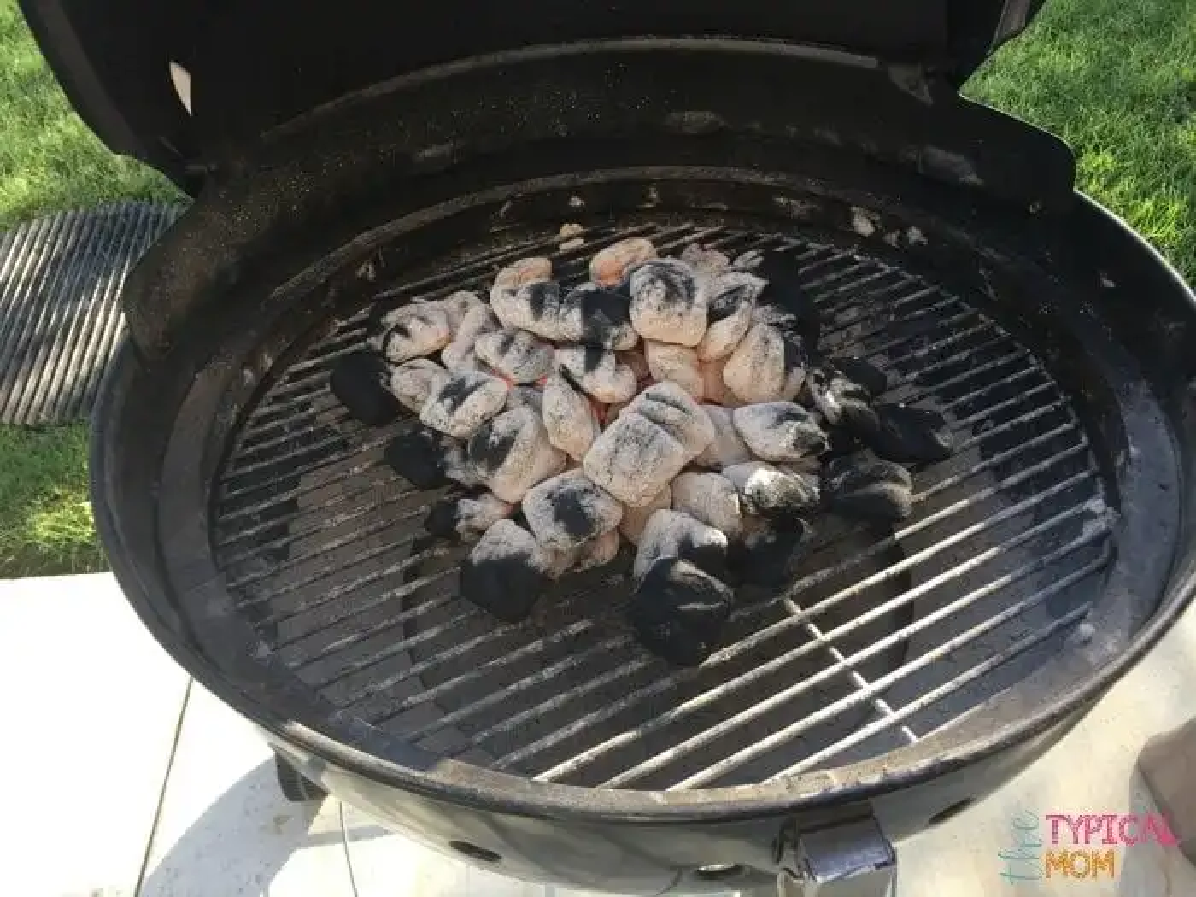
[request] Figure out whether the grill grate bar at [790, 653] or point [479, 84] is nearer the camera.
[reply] From the camera's viewpoint, the closer of point [479, 84] and the grill grate bar at [790, 653] is the grill grate bar at [790, 653].
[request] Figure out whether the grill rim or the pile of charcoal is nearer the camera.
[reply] From the camera's viewpoint, the closer of the pile of charcoal and the grill rim is the grill rim.
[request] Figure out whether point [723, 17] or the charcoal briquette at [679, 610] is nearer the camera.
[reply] From the camera's viewpoint, the closer of the charcoal briquette at [679, 610] and point [723, 17] is the charcoal briquette at [679, 610].
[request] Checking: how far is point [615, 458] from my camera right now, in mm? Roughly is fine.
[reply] The z-distance from the camera to point [615, 458] is 872 mm.
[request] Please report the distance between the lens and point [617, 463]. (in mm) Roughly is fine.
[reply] The camera is separated from point [617, 463] by 871 mm.
